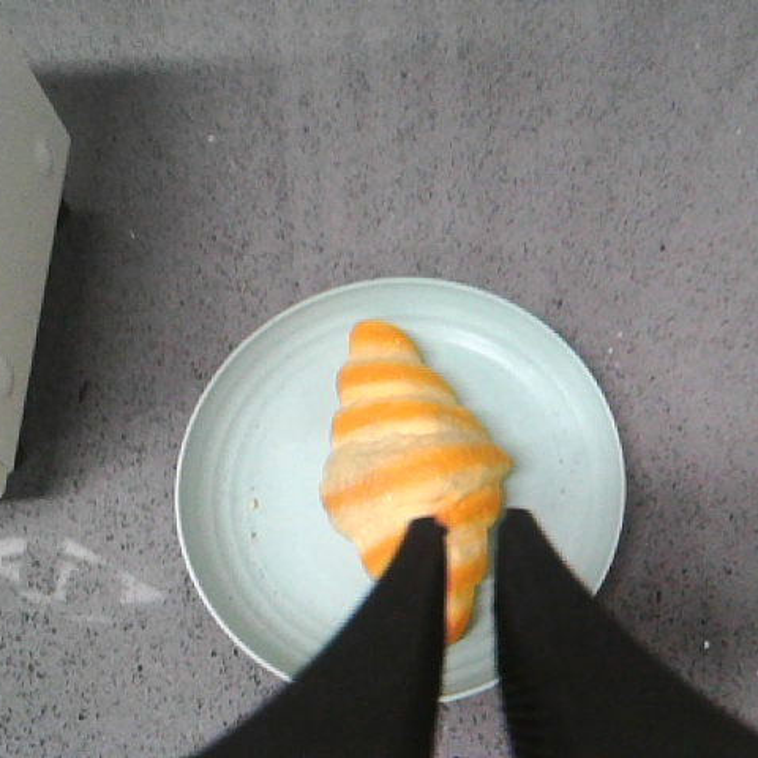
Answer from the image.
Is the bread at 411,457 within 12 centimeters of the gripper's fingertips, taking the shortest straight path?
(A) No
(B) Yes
(A) No

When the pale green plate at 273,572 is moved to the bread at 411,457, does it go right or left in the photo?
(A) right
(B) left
(A) right

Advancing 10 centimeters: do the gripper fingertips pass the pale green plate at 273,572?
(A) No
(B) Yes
(A) No

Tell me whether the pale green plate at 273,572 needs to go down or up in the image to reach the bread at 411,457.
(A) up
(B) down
(A) up

